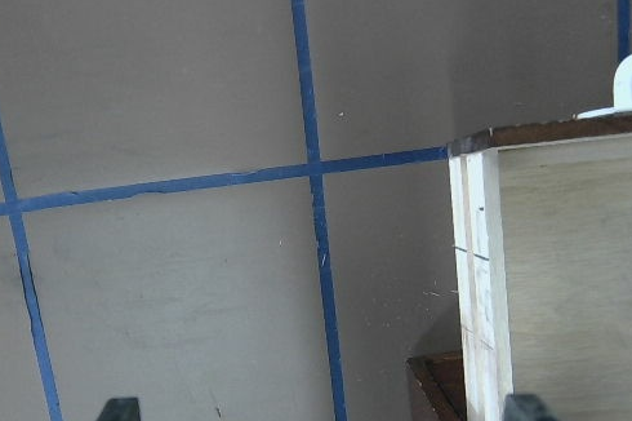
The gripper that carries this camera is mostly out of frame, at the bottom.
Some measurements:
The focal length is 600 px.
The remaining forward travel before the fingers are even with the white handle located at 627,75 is 18.6 cm.
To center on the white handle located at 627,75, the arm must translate right.
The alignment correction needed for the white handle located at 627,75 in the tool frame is 16.9 cm to the right and 9.8 cm up.
